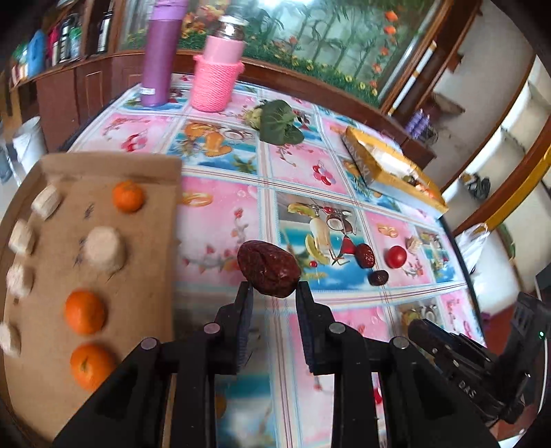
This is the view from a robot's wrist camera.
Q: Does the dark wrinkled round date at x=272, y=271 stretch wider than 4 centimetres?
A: no
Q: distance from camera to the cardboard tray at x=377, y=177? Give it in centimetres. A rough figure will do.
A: roughly 33 centimetres
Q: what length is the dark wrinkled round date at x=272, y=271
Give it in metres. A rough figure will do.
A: roughly 0.04 metres
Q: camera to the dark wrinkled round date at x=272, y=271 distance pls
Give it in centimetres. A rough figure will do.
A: roughly 11 centimetres
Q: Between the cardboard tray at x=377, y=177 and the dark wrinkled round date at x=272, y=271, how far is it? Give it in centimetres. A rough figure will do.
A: roughly 31 centimetres
